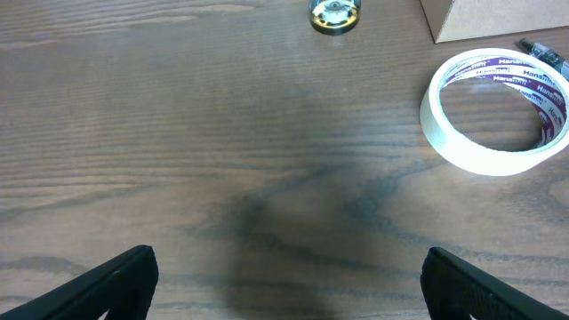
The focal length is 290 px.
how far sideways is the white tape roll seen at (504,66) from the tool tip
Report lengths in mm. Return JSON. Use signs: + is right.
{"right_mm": 159}
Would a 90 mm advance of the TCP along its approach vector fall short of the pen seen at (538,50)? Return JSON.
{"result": true}
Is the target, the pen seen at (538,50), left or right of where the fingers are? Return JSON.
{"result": "right"}
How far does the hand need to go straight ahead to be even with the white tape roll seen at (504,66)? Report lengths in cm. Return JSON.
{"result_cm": 14.7}
